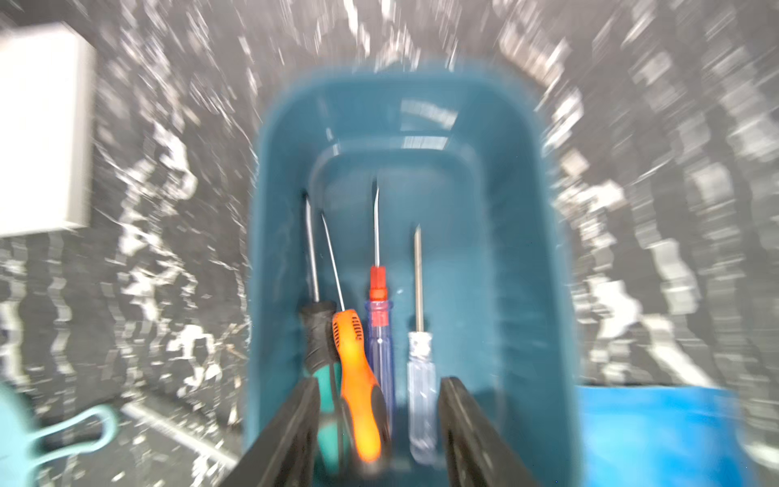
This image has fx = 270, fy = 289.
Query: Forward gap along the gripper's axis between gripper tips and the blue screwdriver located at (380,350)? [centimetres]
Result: 7 centimeters.
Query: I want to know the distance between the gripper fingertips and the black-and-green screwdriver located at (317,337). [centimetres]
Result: 9 centimeters.
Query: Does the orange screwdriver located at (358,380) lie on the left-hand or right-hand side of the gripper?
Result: Left.
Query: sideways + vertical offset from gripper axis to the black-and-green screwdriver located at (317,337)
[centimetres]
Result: 4 centimeters to the left; 5 centimeters down.
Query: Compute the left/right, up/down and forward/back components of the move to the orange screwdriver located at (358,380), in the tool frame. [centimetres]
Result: 1 centimeter to the left; 6 centimeters down; 5 centimeters forward.
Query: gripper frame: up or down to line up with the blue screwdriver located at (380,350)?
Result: In the gripper's frame, pointing straight at the blue screwdriver located at (380,350) requires the gripper to move down.
